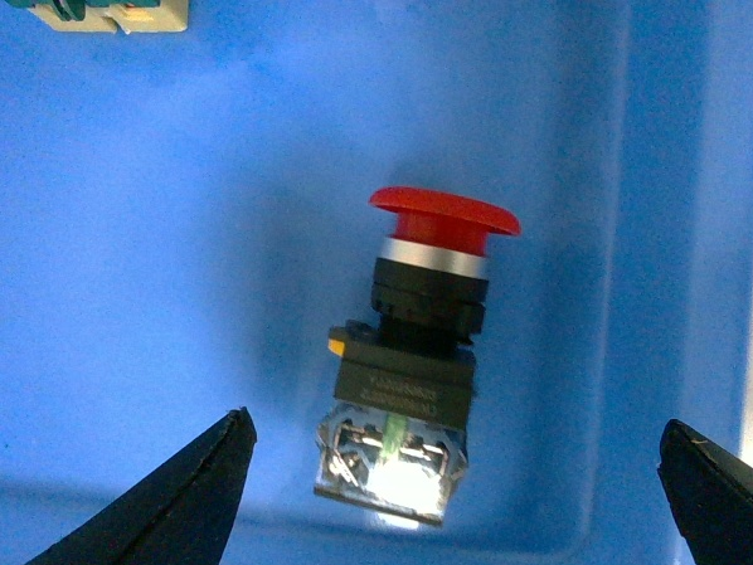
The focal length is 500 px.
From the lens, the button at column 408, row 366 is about 11.9 cm away.
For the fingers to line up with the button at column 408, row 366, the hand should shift 0.7 cm left.
